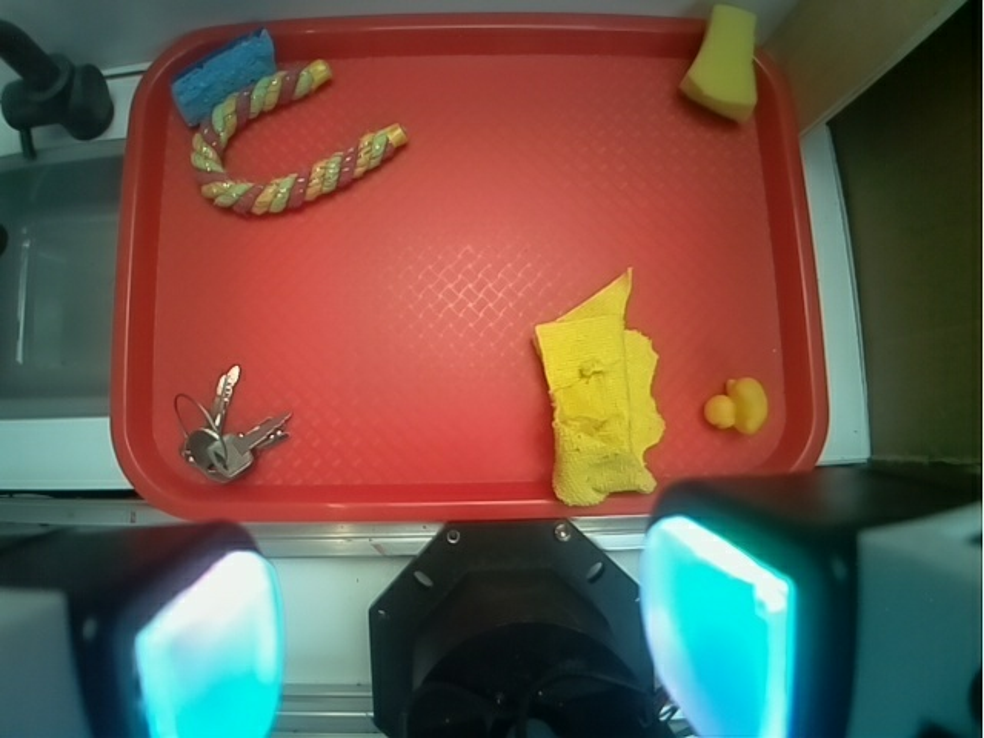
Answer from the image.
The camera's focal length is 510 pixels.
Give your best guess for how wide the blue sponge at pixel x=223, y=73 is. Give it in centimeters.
roughly 2.7 cm
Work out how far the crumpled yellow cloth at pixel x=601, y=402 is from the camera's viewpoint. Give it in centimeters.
28.0 cm, roughly.
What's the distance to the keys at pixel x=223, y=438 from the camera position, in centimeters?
It's roughly 28.4 cm from the lens.
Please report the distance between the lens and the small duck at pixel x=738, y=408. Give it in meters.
0.287 m or so.
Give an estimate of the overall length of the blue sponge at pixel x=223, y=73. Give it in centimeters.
Somewhere around 7.1 cm.
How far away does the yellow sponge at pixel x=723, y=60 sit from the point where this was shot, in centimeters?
Around 29.2 cm.
